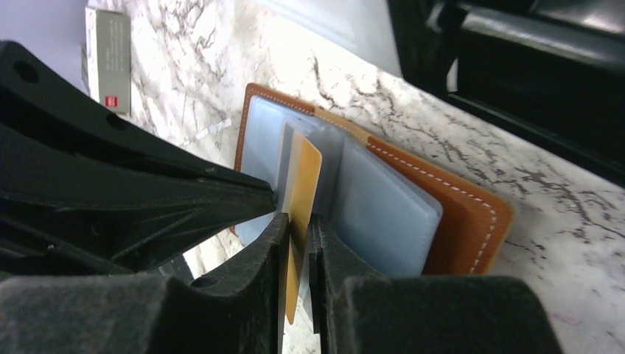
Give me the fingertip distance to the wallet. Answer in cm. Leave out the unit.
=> 6.4
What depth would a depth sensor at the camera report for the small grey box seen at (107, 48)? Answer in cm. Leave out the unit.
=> 35.7
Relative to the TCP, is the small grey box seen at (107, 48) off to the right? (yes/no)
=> No
